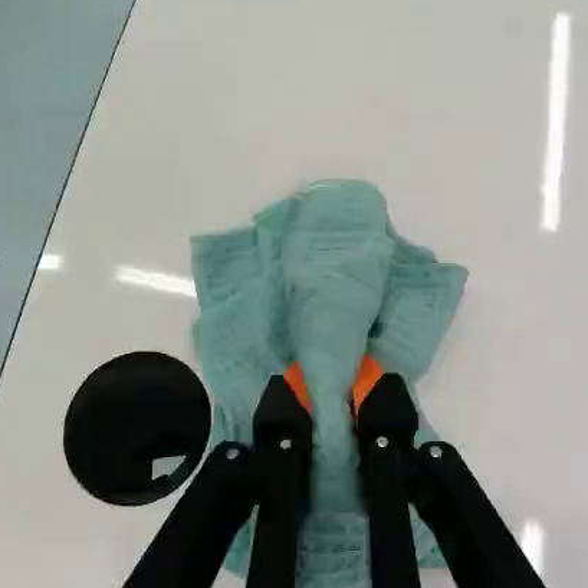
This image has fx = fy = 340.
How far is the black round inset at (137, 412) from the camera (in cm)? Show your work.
True size ≈ 8.9 cm
Opposite edges: (137, 352), (137, 505)
Size in pixels = 505 - 352 = 153 px
Distance = focal length × true size / size in pixels = 340 × 8.9 / 153 = 19.8 cm
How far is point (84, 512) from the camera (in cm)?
19.6
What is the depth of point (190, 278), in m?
0.23
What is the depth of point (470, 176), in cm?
24.4
